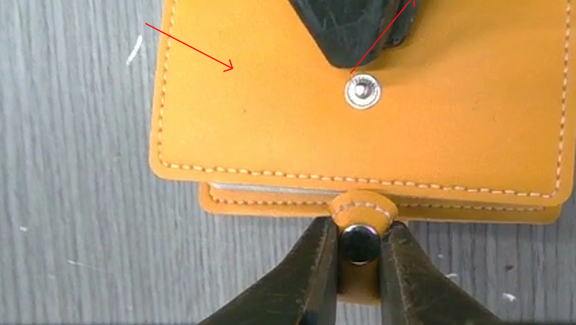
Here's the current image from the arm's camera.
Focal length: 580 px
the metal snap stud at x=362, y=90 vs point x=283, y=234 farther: point x=283, y=234
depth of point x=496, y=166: 131mm
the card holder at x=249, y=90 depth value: 144mm
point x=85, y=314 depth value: 201mm
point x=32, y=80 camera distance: 195mm
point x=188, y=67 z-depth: 147mm
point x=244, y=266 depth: 186mm
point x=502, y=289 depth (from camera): 168mm
